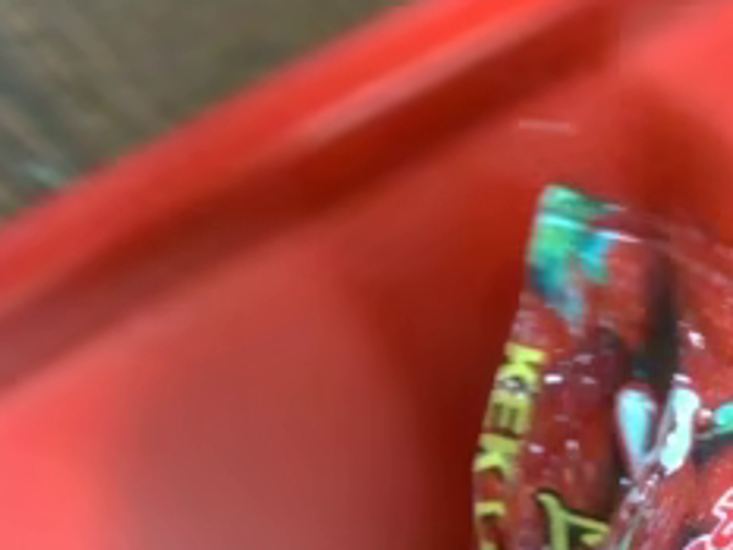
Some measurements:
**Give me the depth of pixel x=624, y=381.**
~8.7 cm

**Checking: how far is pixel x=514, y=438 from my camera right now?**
~8.9 cm

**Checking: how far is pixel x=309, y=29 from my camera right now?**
~8.9 cm

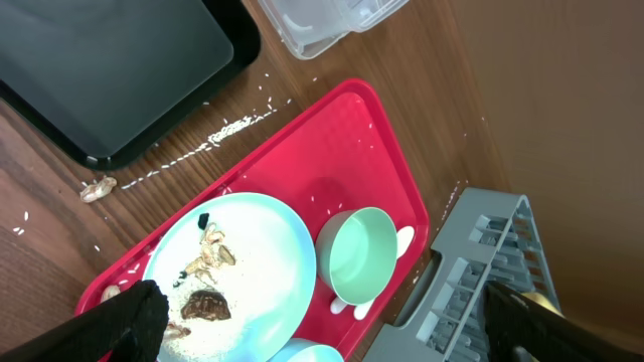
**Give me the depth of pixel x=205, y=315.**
~30.1 cm

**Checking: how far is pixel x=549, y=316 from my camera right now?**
~6.9 cm

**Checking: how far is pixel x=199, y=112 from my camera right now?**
~30.9 cm

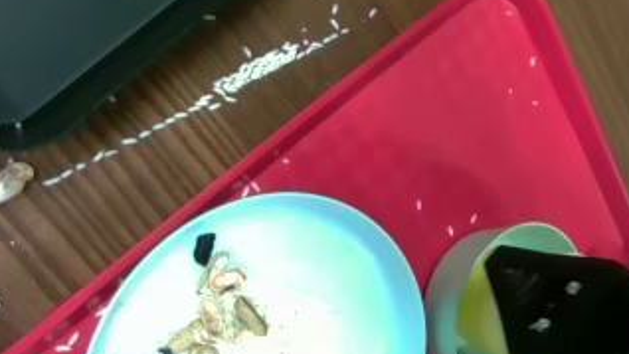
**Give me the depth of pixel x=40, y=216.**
~29.9 cm

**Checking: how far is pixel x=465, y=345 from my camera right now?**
~34.9 cm

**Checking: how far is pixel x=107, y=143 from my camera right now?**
~31.0 cm

